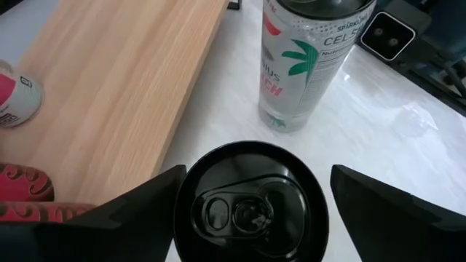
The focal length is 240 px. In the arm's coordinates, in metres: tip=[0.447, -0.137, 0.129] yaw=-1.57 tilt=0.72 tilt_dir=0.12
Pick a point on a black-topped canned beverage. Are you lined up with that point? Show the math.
Black-topped canned beverage: at (247, 207)
Going straight down, the gripper lands at: (256, 174)
Error right in the image ≈ -0.004 m
Error up in the image ≈ -0.016 m
Image right, in the arm's axes = (cos(yaw), sin(yaw)) = (cos(-1.57), sin(-1.57)) = (0.001, -1.000)
Image up, in the arm's axes = (-sin(yaw), cos(yaw)) = (1.000, 0.001)
Move = error right * image right + error up * image up = -0.004 * (0.001, -1.000) + (-0.016) * (1.000, 0.001) = (-0.016, 0.004) m
Target = tip + move = (0.447, -0.137) + (-0.016, 0.004) = (0.431, -0.133) m
Distance to move = sqrt((-0.016)^2 + 0.004^2) = 0.016 m
Lined up (within 0.02 m)? 0.016 < 0.02, so yes
